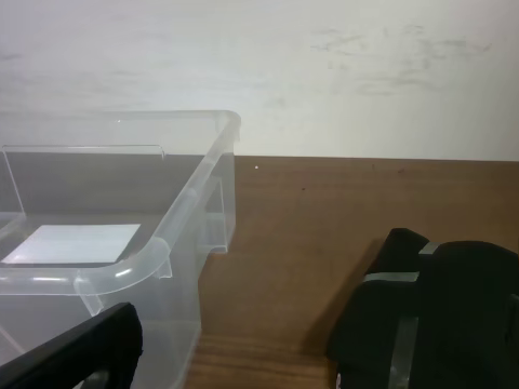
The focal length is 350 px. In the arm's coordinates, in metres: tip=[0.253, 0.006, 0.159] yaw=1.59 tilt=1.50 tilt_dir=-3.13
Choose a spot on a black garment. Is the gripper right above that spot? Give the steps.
Black garment: at (452, 303)
Spot straight below the gripper: below the picture
Gap right in the picture ≈ 0.107 m
Gap up in the picture ≈ 0.123 m
Picture right, in the arm's axes = (cos(yaw), sin(yaw)) = (cos(1.59), sin(1.59)) = (-0.019, 1.000)
Picture up, in the arm's axes = (-sin(yaw), cos(yaw)) = (-1.000, -0.019)
Move = gap right · picture right + gap up · picture up = 0.107 · (-0.019, 1.000) + 0.123 · (-1.000, -0.019) = (-0.125, 0.105) m
Goal = tip + move = (0.253, 0.006) + (-0.125, 0.105) = (0.128, 0.111) m
Distance to move = √((-0.125)² + 0.105²) = 0.163 m
Lined up (within 0.02 m)? 0.163 ≥ 0.02, so no
